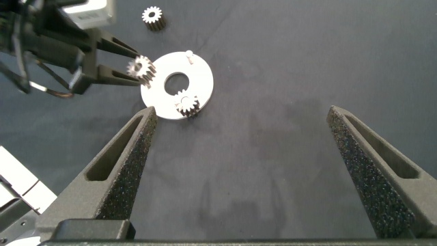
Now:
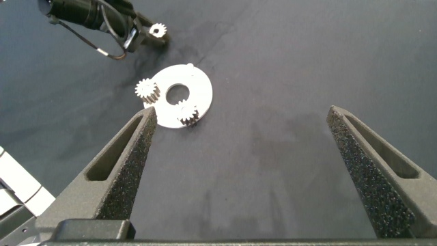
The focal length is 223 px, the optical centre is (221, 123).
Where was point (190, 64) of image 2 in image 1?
[190, 51]
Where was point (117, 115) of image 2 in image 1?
[113, 105]
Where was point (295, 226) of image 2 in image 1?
[300, 221]
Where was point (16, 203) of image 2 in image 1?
[14, 196]
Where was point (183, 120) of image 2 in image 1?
[183, 111]
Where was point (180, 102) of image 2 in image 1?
[180, 92]
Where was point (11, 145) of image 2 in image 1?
[7, 139]
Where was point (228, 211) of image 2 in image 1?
[230, 206]
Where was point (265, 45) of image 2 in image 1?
[270, 30]
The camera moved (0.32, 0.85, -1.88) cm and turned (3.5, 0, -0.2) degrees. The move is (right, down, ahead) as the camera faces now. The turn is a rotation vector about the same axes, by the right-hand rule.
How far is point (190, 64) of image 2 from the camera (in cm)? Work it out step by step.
Match in image 1: (190, 51)
Lens distortion: small
With the camera's turn undone = (190, 51) rotated by (-3.5, 0, 0.2) degrees = (191, 66)
Disparity in y = 66 - 64 = 2 px, too small to triangulate
Estimated depth: about 44.9 cm
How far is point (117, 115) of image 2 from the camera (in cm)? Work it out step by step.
Match in image 1: (113, 105)
Lens distortion: small
With the camera's turn undone = (113, 105) rotated by (-3.5, 0, 0.2) degrees = (113, 118)
Disparity in x = 113 - 117 = -4 px, too small to triangulate
Estimated depth: about 44.4 cm
